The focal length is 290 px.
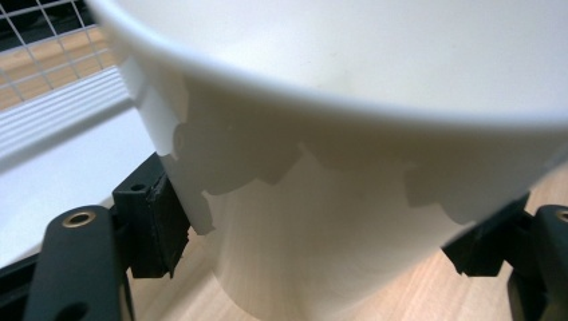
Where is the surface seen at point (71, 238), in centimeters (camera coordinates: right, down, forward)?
(-4.5, 1.7, 6.1)

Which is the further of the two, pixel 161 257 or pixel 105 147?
pixel 105 147

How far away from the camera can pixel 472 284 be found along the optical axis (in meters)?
0.196

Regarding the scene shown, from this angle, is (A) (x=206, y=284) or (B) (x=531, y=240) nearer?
(B) (x=531, y=240)

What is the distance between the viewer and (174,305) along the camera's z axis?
175 millimetres

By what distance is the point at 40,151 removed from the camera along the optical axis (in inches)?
8.86

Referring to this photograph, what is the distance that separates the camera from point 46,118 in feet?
0.820

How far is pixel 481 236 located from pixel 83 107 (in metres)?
0.305

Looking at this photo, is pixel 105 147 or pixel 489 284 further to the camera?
pixel 105 147

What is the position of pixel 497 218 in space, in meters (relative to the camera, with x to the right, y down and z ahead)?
(0.056, 0.015, 0.076)

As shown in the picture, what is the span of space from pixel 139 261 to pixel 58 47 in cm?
40.7

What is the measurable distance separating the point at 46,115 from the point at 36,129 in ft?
0.056

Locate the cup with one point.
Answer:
(348, 221)

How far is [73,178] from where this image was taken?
0.212 meters

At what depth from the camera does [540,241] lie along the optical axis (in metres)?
0.066

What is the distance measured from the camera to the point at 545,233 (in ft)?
0.216

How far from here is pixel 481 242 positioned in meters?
0.077

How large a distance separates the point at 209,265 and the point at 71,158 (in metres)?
0.139
